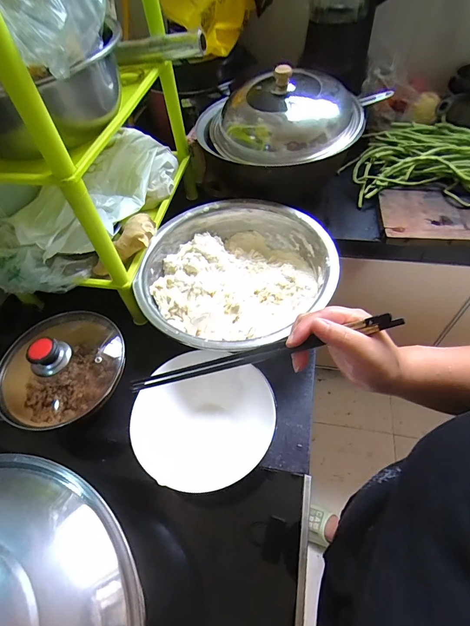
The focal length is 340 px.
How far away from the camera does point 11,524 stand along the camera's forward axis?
31.4 cm

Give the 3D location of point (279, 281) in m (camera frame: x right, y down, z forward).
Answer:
(0.084, -0.059, 0.641)

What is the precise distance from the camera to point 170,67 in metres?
0.641

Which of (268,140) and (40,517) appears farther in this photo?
(268,140)

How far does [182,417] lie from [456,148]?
0.809 meters

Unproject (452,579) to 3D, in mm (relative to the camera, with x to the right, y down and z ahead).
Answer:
(119, 146, 185)

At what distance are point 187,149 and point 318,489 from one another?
3.759 feet

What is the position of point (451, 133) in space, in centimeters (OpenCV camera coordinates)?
(49.5, -41.1, 77.2)

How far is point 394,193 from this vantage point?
773mm

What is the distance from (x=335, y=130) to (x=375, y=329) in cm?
55.6

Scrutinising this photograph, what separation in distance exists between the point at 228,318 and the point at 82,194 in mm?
286

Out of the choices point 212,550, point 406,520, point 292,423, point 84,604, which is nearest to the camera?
point 406,520

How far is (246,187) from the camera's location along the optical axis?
75.8 centimetres

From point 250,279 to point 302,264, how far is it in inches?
4.18

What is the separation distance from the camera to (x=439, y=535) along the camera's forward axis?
202 millimetres

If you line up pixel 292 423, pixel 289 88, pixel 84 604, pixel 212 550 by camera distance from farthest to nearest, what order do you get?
pixel 212 550
pixel 289 88
pixel 292 423
pixel 84 604

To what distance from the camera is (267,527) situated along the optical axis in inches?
35.36

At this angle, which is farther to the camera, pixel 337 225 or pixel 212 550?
pixel 212 550

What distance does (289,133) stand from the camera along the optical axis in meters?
0.680

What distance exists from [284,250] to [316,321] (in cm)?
41.8

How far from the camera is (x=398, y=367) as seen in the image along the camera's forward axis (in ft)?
0.989

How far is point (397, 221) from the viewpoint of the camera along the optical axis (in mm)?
721

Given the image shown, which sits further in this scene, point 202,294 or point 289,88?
point 289,88
